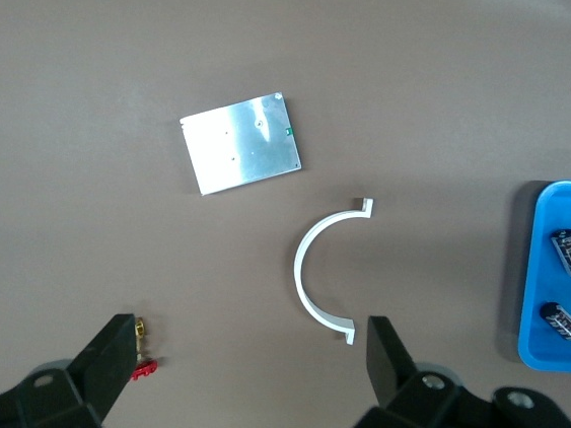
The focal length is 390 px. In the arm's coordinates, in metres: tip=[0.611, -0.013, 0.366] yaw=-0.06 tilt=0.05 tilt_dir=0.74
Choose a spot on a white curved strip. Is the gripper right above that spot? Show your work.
White curved strip: at (339, 324)
Where the gripper would land: (258, 221)
Offset right in the image ≈ 0.106 m
Offset up in the image ≈ -0.142 m
Image right, in the arm's axes = (cos(yaw), sin(yaw)) = (cos(-0.06), sin(-0.06)) = (0.998, -0.060)
Image up, in the arm's axes = (-sin(yaw), cos(yaw)) = (0.060, 0.998)
Move = offset right × image right + offset up × image up = 0.106 × (0.998, -0.060) + (-0.142) × (0.060, 0.998) = (0.097, -0.148) m
Goal = tip + move = (0.611, -0.013) + (0.097, -0.148) = (0.708, -0.161) m
Distance to move = √(0.097² + (-0.148)²) = 0.177 m
Lined up (within 0.02 m)? 0.177 ≥ 0.02, so no
